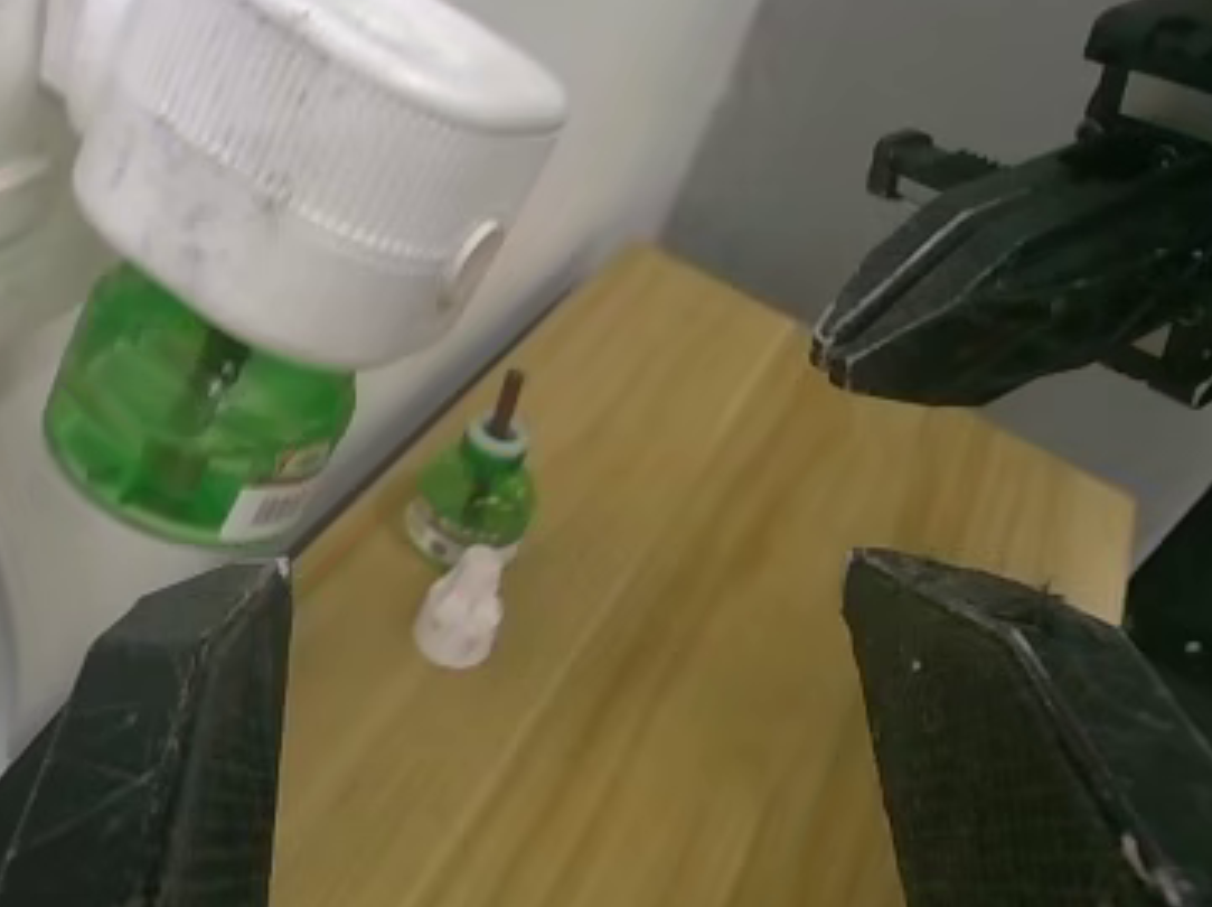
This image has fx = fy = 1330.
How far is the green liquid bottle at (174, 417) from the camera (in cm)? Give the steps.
Physical size ≈ 4.0 cm
Edge pixels: (60, 361), (313, 486)
Size in the image = √((313 - 60)² + (486 - 361)²) = 282 px
Distance = focal length · physical size / size in the image = 1330 · 4.0 / 282 = 18.9 cm
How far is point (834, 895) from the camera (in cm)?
40.7
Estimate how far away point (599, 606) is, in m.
0.470
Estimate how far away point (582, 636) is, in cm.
45.7
